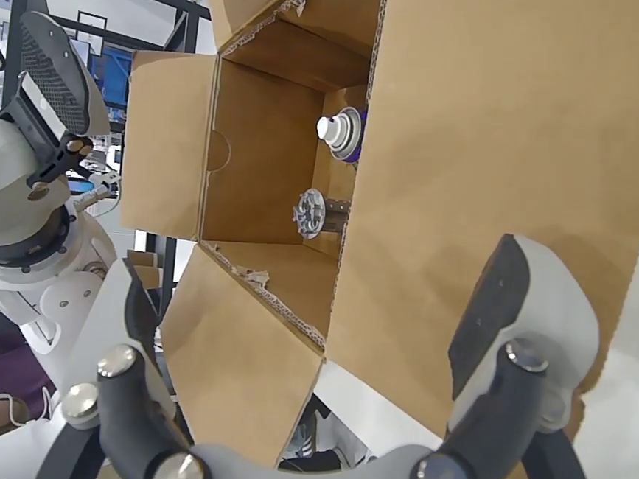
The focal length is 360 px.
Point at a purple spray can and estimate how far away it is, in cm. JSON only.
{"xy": [343, 131], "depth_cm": 28.3}
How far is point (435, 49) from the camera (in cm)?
15.1
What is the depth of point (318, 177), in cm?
50.2
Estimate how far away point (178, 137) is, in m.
0.439
